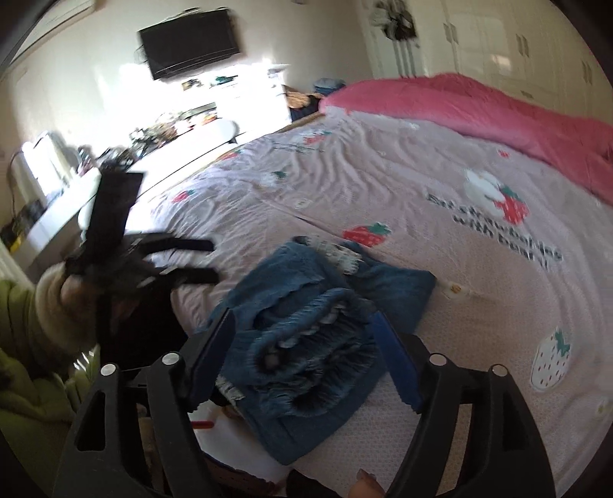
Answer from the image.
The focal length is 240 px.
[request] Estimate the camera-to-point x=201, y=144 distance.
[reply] 130.3 centimetres.
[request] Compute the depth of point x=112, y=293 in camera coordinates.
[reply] 14.8 centimetres.
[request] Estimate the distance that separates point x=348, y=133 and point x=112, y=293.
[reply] 70.5 centimetres.
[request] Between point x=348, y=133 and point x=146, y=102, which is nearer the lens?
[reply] Point x=348, y=133.
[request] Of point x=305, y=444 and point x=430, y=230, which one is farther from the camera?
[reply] Point x=430, y=230.
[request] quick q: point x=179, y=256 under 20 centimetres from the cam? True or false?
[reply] False.
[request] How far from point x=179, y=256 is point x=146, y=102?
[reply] 156.5 centimetres.
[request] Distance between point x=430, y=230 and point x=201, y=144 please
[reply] 147.1 centimetres.
